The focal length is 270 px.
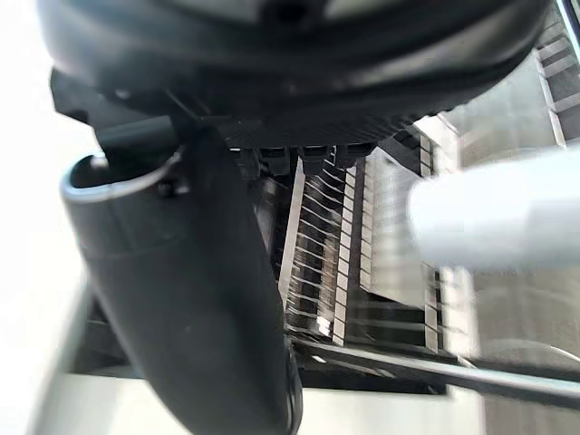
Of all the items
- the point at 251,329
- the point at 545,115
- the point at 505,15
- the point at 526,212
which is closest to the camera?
the point at 505,15

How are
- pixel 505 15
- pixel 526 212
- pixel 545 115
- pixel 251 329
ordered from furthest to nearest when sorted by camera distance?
pixel 545 115
pixel 526 212
pixel 251 329
pixel 505 15

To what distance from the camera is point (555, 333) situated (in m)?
0.49

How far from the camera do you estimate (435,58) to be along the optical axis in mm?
46

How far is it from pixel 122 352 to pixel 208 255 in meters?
0.27

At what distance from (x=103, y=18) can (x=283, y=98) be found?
0.097 feet

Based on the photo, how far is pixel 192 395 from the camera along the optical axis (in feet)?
0.21

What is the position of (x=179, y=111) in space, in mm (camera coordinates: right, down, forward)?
(-22, -22, 53)

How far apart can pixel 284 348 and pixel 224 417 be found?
0.02 metres

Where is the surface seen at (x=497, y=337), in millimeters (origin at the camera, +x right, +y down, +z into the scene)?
(420, 238, 562)

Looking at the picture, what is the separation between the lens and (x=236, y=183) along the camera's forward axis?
63 mm

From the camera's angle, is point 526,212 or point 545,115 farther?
point 545,115

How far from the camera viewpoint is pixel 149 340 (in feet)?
0.19

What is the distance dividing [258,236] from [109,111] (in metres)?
0.04

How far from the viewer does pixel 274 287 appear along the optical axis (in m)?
0.07

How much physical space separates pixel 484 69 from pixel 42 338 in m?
0.31

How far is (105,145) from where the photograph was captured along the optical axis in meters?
0.05

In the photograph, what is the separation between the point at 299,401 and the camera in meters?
0.09

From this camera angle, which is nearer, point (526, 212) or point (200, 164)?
point (200, 164)

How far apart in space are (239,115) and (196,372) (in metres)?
0.06

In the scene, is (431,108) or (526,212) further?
(526,212)

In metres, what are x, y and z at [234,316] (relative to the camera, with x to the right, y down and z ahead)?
(-0.013, 0.021, 0.060)

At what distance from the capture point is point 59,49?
0.146 ft
